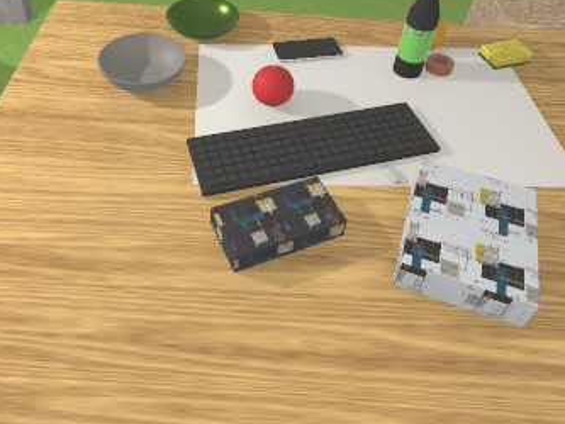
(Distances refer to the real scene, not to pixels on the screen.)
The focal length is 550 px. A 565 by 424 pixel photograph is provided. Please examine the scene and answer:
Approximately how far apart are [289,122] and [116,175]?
324 mm

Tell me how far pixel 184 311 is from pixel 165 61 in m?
0.56

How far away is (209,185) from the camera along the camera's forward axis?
882 mm

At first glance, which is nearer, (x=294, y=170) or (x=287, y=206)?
(x=287, y=206)

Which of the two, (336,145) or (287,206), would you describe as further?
(336,145)

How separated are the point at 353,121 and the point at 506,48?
43.9 centimetres

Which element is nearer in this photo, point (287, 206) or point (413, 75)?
point (287, 206)

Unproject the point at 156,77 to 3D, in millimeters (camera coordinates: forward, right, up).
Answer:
(1063, -254, 271)

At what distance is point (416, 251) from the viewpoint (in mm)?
789

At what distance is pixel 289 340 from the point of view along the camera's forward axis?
0.75 m

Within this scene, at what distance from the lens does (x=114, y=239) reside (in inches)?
32.31

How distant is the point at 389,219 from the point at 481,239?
14.2cm

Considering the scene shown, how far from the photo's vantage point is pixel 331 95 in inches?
42.42

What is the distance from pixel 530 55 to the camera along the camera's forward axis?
1.18 m

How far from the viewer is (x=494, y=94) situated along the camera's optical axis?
1.13 metres

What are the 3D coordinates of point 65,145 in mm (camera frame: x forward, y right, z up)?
(930, -383, 117)

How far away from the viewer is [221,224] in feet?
2.65
